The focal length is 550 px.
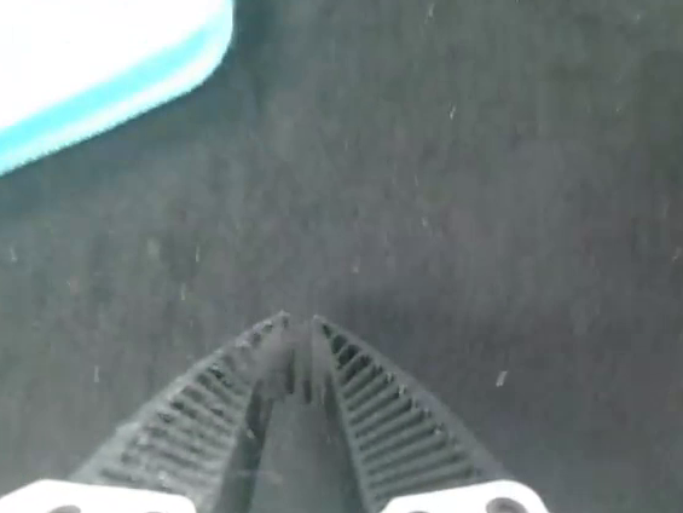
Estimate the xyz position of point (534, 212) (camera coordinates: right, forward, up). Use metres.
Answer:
(0.053, 0.150, 0.012)

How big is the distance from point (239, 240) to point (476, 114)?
74 mm

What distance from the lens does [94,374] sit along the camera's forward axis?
14.4 cm

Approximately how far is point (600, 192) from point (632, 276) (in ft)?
0.08

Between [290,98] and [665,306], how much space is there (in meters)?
0.12

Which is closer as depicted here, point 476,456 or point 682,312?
point 476,456

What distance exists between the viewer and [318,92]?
0.15m

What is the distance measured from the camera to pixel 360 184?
0.494 feet

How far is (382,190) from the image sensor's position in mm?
150

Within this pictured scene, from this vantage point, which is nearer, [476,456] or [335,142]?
[476,456]

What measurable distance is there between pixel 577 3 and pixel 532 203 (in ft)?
0.20

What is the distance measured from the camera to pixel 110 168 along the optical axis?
0.492 feet

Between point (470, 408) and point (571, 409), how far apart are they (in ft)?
0.09

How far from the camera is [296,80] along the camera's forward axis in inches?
6.05

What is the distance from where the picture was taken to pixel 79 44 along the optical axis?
0.496 ft

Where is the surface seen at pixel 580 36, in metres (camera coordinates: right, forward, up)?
(0.068, 0.156, 0.062)

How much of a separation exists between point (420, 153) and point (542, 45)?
47 mm

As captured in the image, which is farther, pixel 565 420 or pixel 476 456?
pixel 565 420

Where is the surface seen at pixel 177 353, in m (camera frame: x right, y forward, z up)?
(-0.043, 0.144, -0.026)

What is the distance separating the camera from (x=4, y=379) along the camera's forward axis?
14.4cm

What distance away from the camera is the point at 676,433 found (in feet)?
0.47
